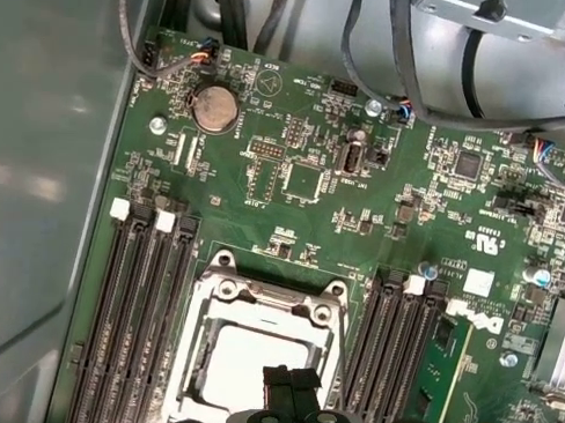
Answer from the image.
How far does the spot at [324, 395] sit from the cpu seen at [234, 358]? 4.9cm
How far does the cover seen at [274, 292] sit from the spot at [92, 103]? 11.4cm
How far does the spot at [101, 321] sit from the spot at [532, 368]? 21.2cm
